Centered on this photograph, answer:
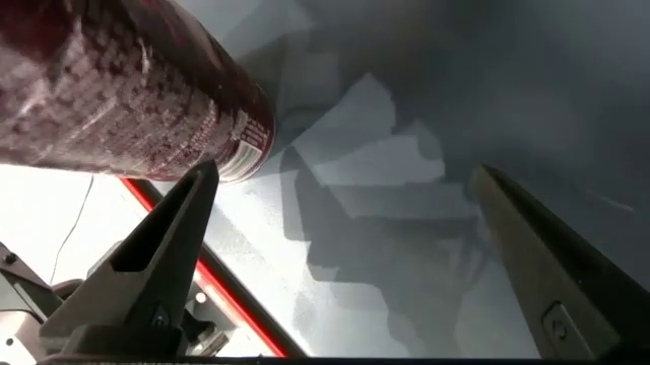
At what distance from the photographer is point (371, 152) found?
195 millimetres

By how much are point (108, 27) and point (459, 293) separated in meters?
0.20

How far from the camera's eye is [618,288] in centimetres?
7.0

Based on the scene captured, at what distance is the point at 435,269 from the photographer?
190mm

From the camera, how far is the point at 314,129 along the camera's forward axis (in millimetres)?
198

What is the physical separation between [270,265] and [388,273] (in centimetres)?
7.0

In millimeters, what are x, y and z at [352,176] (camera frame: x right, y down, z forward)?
(17, -3, 198)

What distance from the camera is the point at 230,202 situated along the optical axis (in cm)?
20.2

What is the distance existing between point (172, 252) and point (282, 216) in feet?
0.39

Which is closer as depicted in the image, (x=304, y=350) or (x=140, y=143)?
(x=140, y=143)

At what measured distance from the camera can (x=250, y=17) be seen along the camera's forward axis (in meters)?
0.20

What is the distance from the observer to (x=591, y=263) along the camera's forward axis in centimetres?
7.6

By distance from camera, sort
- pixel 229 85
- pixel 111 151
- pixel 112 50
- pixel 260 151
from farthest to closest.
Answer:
pixel 260 151, pixel 229 85, pixel 111 151, pixel 112 50

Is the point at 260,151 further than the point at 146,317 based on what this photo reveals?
Yes

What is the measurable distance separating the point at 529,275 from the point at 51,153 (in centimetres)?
12.1

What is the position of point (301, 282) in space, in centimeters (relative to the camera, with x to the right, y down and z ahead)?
(-1.4, 6.0, 19.7)

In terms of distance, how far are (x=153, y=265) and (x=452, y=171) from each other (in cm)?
16.3

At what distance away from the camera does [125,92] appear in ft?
0.24

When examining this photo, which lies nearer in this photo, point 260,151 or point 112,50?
point 112,50

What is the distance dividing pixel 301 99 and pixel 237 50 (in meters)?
0.05

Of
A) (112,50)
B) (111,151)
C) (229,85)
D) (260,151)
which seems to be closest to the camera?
(112,50)

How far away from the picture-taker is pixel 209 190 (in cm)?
11.4

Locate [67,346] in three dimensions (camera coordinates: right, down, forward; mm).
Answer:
(-46, 29, 59)
